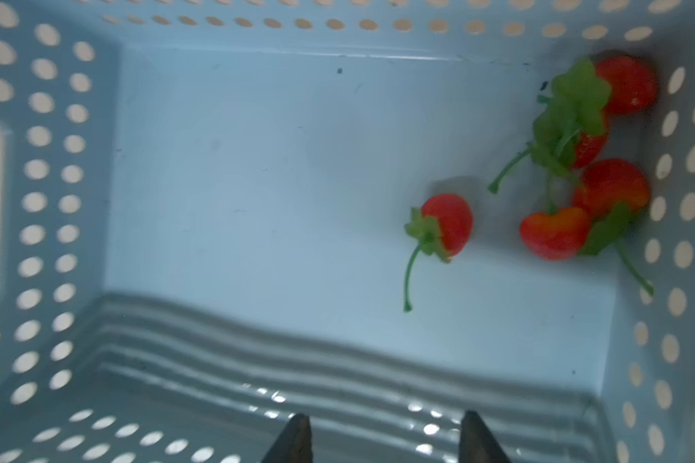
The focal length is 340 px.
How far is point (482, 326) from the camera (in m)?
0.163
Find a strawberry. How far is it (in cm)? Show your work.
Pixel: (555, 235)
Opposite edges: (553, 214), (560, 260)
Apparent size = √((560 − 553)² + (260 − 214)²) = 47 px
Physical size ≈ 1.9 cm
Depth = focal length × physical size ÷ apparent size = 340 × 1.9 ÷ 47 = 13.7 cm
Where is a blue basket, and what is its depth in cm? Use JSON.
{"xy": [259, 93], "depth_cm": 18.4}
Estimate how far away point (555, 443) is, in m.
0.157
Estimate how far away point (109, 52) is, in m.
0.191
